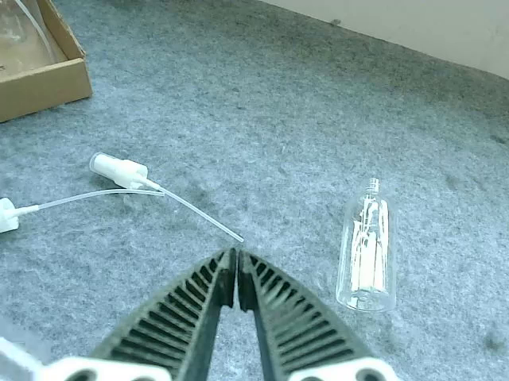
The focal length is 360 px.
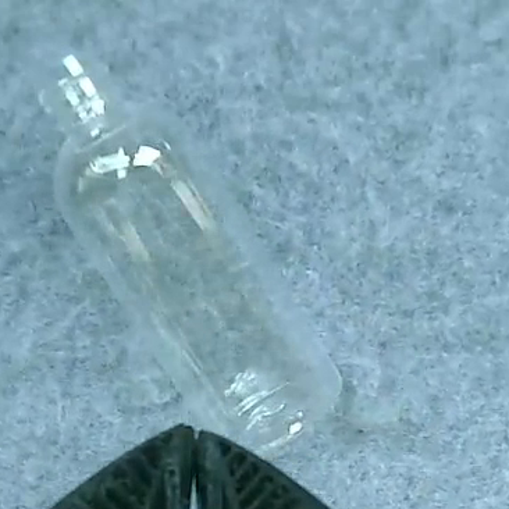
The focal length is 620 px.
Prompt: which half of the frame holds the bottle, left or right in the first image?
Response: right

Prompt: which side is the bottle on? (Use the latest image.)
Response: left

